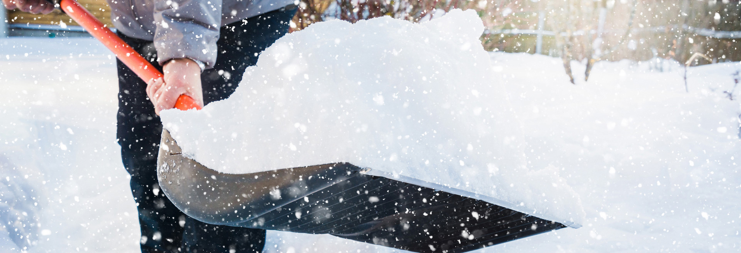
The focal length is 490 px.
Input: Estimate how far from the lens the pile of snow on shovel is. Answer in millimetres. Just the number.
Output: 556
